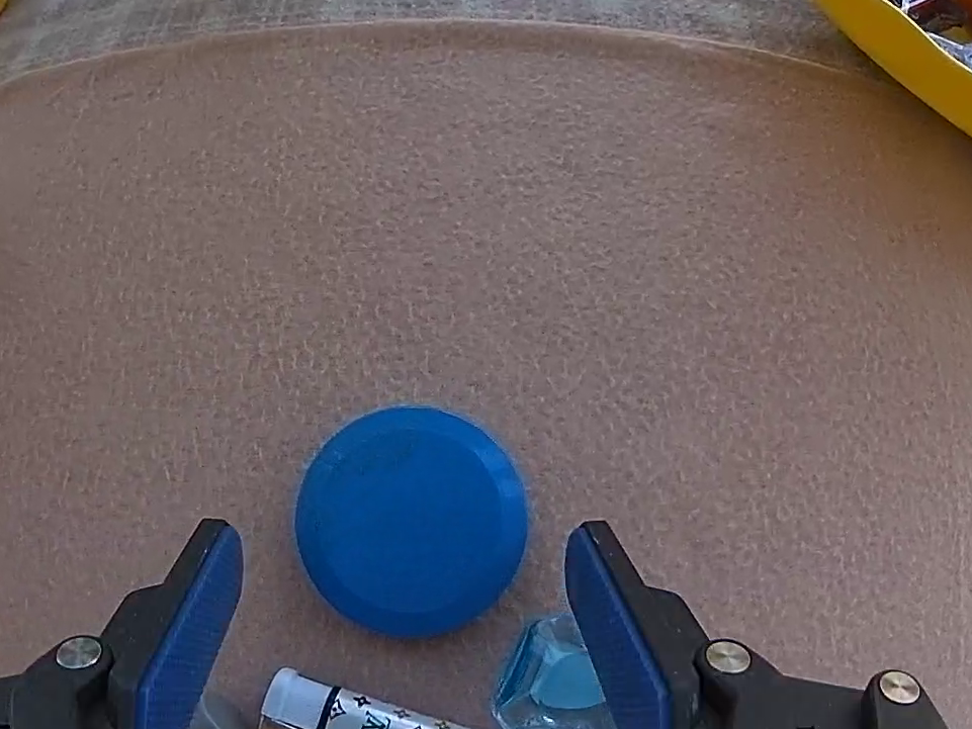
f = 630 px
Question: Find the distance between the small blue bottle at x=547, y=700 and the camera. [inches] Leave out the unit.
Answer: 4.5

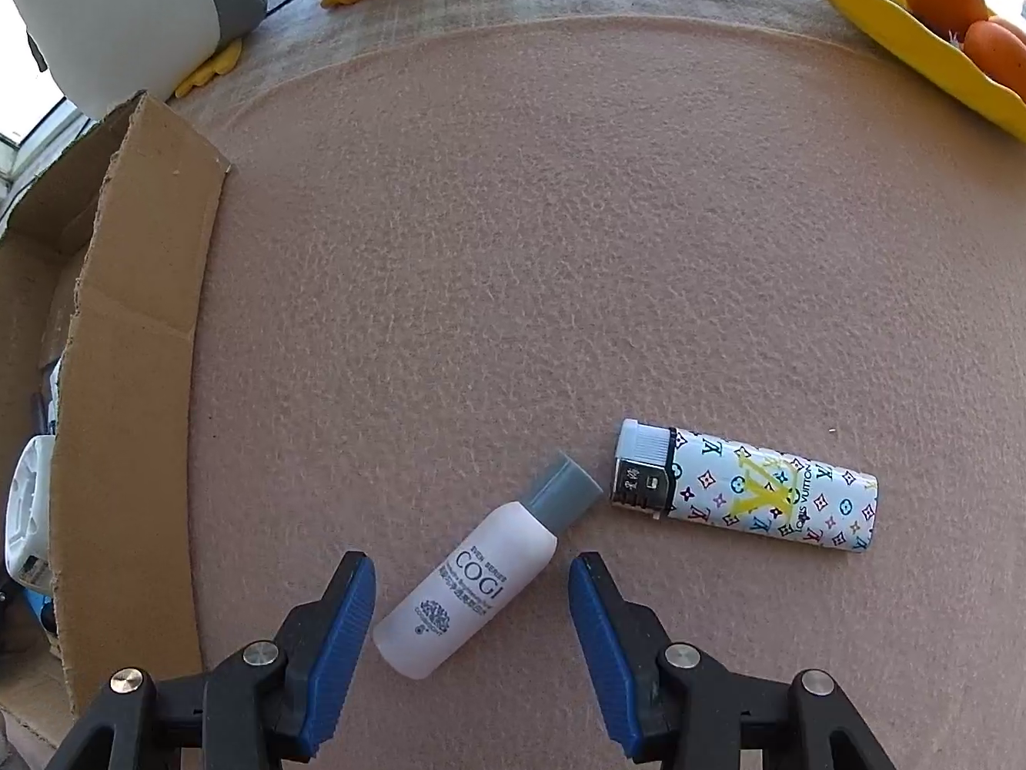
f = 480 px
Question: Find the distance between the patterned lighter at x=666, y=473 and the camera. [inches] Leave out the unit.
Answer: 4.5

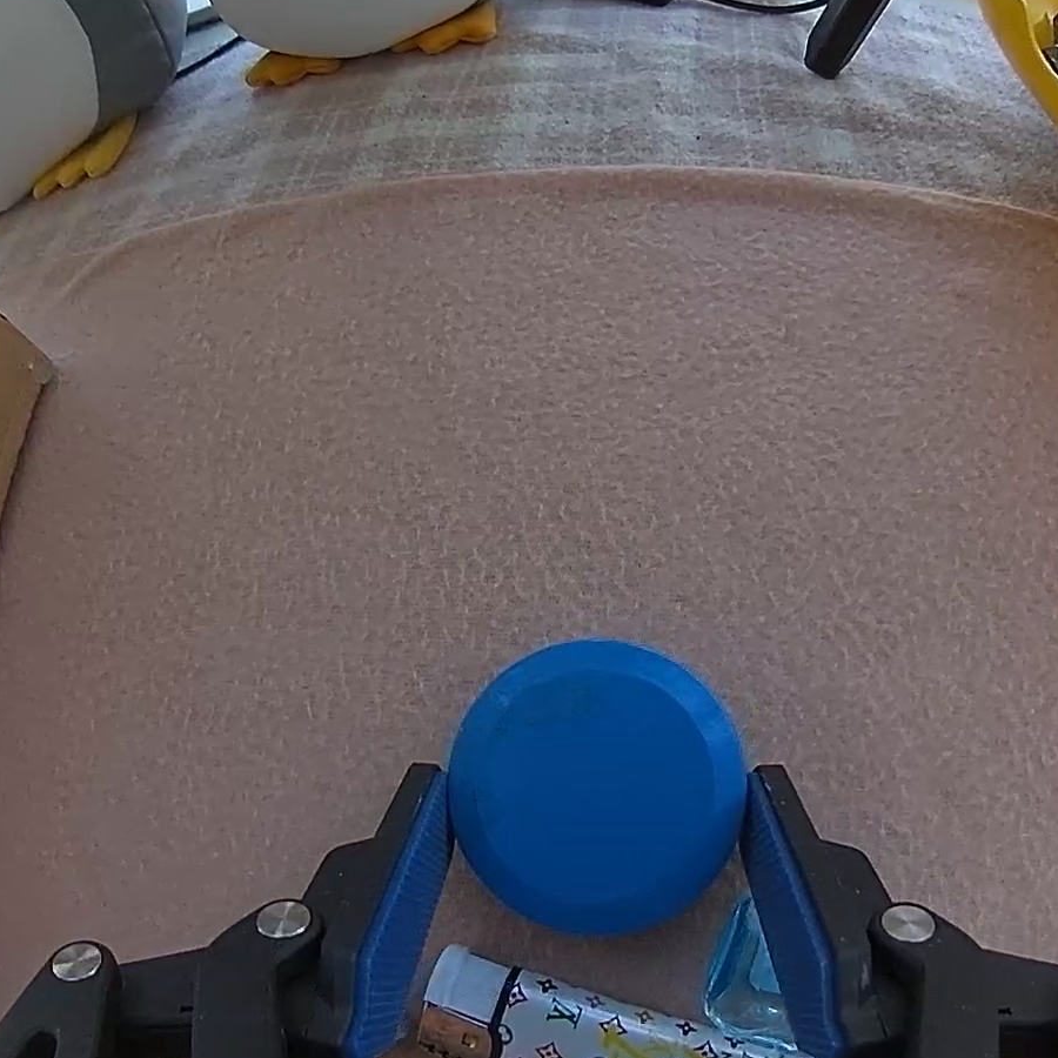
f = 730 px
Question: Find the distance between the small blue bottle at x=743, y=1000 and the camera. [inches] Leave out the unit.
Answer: 4.4

